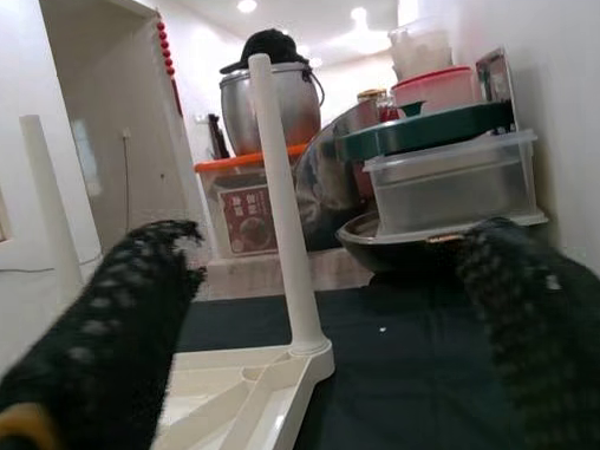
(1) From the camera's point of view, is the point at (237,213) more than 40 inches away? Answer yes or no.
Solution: yes
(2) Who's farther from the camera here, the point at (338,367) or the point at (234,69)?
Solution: the point at (234,69)
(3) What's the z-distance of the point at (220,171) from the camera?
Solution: around 53 inches
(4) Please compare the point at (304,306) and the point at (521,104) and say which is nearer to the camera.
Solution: the point at (304,306)
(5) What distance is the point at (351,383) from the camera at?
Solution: around 23 inches
